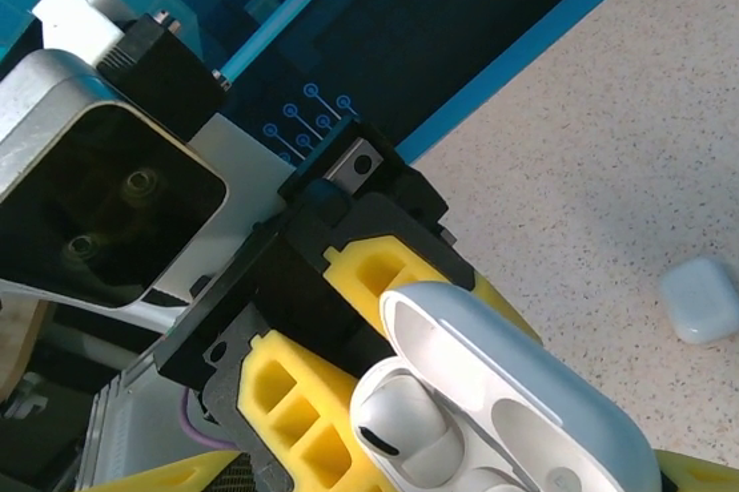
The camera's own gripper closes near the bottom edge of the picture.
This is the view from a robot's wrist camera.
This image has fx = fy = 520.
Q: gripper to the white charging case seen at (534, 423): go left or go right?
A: Confirmed: right.
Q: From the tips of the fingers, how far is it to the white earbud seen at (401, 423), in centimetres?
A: That's about 1.2 cm.
